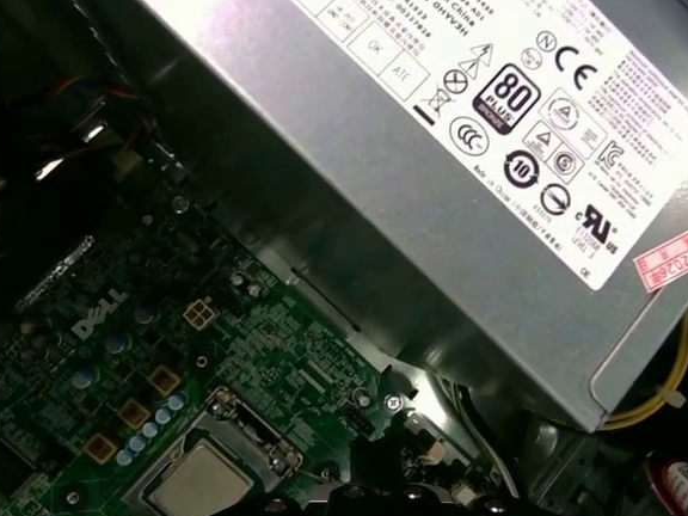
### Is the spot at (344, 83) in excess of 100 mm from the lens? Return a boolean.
False

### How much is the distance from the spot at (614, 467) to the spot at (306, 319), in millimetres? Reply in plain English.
Estimated: 176 mm.

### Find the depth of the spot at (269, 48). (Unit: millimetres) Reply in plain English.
Somewhere near 80 mm.

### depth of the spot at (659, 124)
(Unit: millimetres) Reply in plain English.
The spot at (659, 124) sits about 90 mm away.

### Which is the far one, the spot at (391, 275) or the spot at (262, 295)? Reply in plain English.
The spot at (262, 295), by depth.

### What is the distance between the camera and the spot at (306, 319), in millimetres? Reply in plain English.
Close to 217 mm.

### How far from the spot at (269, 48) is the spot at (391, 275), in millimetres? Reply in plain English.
Looks like 48 mm.

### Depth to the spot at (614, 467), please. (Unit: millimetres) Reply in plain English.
It's roughly 236 mm from the lens.

